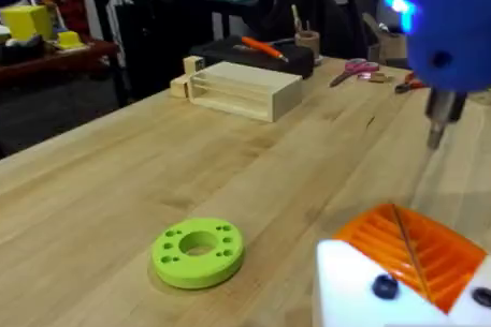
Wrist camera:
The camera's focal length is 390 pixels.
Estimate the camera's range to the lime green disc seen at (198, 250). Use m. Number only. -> 0.404
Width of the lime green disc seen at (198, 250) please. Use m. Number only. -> 0.087
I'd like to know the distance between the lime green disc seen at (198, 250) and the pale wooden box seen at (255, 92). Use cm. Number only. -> 36.2
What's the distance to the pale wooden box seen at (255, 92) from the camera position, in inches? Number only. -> 26.9
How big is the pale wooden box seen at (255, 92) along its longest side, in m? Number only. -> 0.212
